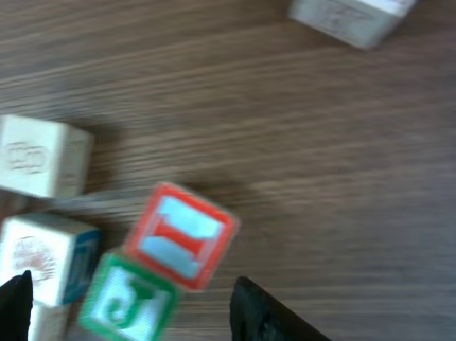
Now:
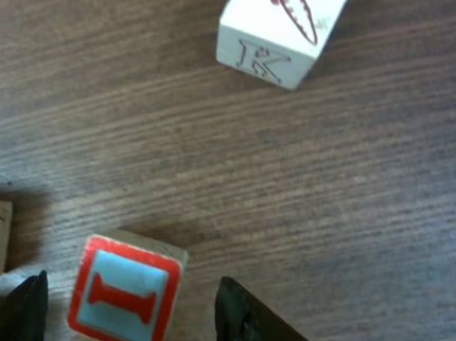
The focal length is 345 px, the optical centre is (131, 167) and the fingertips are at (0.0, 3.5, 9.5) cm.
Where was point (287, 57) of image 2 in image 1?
[372, 17]
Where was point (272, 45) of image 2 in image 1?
[359, 3]
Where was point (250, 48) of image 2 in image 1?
[335, 6]
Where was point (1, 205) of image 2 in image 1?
[87, 135]
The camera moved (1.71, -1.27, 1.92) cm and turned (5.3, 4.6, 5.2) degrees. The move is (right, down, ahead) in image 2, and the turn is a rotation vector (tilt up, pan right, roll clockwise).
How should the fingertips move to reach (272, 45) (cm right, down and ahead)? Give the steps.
In image 1: (359, 3)
Lens distortion: small, but the point shifts too little to triangulate reliably
Depth by eye ≈ 10.5 cm
Right of the camera = (x - centre x) × depth / focal length = (272 - 131) × 10.5 / 345 = 4.3 cm
Down from the camera = (y - centre y) × depth / focal length = (45 - 167) × 10.5 / 345 = -3.7 cm
From the fingertips = (right, down, depth) - fingertips = (4.3, -3.7, 10.5) - (0.0, 3.5, 9.5) = (4.3, -7.2, 1.0) cm
Would closing now pinch that exact spot? no
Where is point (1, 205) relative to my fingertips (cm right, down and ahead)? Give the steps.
In image 1: (87, 135)
Lens distortion: small
Corrected for the turn = (87, 135) rotated by (-5.3, -4.6, -5.2) degrees = (57, 172)
Disparity in x = 57 - 1 = 56 px
Pixels from centre = 57 - 131 = -74 px
Depth = (focal length × move right - pixels from centre × move ahead) / disparity = (345 × 1.71 - (-74) × 1.92) / 56 = (589.95 - (-142.08)) / 56 = 732.03 / 56 = 13.1 cm
Right of the camera = (x - centre x) × depth / focal length = (1 - 131) × 13.1 / 345 = -4.9 cm
Down from the camera = (y - centre y) × depth / focal length = (205 - 167) × 13.1 / 345 = 1.4 cm
From the fingertips = (right, down, depth) - fingertips = (-4.9, 1.4, 13.1) - (0.0, 3.5, 9.5) = (-4.9, -2.1, 3.6) cm
Would closing now pinch that exact spot? no
